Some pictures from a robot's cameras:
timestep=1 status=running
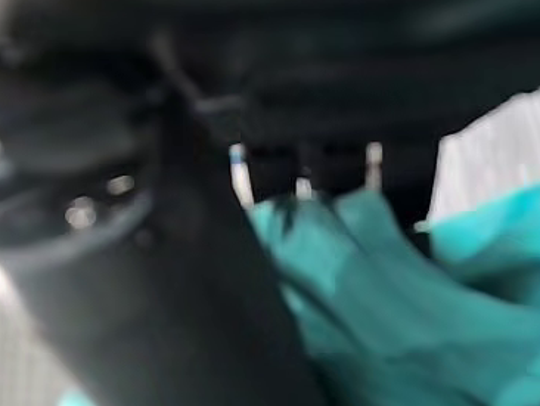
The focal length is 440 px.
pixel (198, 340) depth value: 6.7 centimeters
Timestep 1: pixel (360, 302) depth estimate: 9.9 centimeters
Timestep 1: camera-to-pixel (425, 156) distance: 11.2 centimeters
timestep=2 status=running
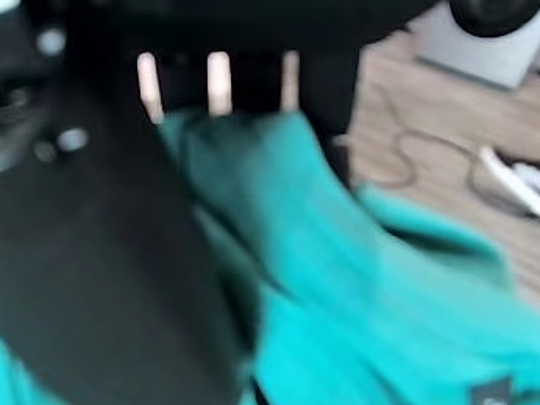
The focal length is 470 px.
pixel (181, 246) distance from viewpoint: 6.9 centimeters
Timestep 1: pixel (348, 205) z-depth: 11.4 centimeters
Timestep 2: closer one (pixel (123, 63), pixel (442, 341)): pixel (123, 63)
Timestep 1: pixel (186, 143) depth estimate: 6.4 centimeters
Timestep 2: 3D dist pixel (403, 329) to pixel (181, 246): 4.8 centimeters
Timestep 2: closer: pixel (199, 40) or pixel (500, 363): pixel (199, 40)
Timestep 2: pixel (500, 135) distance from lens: 172.1 centimeters
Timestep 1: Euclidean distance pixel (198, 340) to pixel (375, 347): 4.5 centimeters
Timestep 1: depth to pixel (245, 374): 7.2 centimeters
